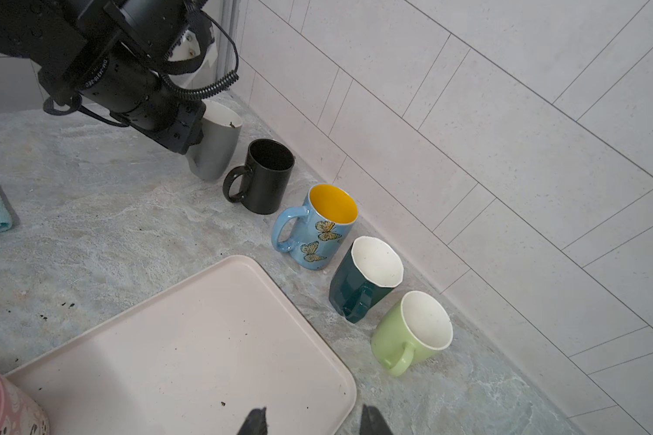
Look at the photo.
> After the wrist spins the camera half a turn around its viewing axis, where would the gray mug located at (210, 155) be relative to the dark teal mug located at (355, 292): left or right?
right
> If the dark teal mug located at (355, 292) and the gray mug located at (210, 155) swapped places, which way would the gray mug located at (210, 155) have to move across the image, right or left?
right
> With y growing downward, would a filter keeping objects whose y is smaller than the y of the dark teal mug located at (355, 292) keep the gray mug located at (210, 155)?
yes
